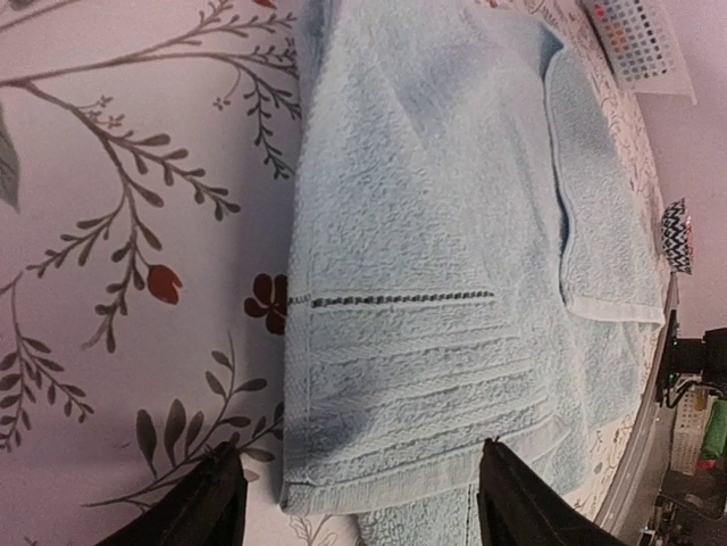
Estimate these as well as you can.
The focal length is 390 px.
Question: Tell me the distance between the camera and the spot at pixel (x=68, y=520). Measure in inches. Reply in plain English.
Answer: About 2.6 inches.

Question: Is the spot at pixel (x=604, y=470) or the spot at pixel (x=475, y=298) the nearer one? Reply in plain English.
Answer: The spot at pixel (x=475, y=298) is closer to the camera.

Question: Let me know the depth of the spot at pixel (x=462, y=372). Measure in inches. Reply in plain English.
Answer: Roughly 5.0 inches from the viewpoint.

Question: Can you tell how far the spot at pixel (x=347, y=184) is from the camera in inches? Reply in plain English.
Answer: Approximately 4.3 inches.

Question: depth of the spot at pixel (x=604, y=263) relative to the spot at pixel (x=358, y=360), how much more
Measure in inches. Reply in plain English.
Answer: Close to 5.4 inches.

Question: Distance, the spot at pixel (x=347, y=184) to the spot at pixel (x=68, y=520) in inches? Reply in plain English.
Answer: They're about 4.8 inches apart.

